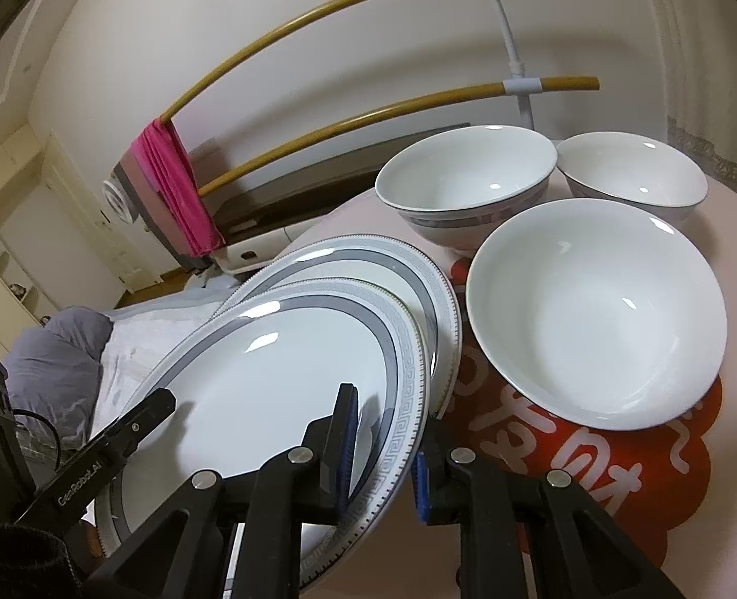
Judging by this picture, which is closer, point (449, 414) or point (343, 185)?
point (449, 414)

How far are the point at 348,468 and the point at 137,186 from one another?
1988 millimetres

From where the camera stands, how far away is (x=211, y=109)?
1308 millimetres

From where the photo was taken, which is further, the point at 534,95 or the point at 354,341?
the point at 534,95

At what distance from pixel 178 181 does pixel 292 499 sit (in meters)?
1.676

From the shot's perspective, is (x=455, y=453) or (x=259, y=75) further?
(x=259, y=75)

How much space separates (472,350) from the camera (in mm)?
169

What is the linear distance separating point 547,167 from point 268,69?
4.926ft

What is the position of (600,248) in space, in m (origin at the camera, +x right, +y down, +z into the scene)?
(0.117, -0.028, 0.127)

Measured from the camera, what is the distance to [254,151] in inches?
57.79

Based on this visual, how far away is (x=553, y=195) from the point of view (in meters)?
0.230

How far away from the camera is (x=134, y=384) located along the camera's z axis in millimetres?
667

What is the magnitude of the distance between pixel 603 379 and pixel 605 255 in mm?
62

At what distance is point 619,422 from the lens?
6.5 centimetres

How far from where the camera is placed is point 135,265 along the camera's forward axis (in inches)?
101.50

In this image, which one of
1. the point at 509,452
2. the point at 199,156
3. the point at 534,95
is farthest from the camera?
the point at 199,156

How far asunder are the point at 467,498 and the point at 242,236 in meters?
1.681

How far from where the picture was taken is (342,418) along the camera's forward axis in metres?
0.092

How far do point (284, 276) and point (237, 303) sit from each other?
0.040m

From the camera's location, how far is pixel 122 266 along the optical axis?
2.651 m

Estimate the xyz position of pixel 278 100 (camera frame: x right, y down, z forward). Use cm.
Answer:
(-42.9, -94.9, 124.1)

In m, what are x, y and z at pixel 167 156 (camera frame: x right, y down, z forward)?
(-0.989, -0.714, 1.205)

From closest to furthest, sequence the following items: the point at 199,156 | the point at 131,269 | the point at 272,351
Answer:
the point at 272,351, the point at 199,156, the point at 131,269
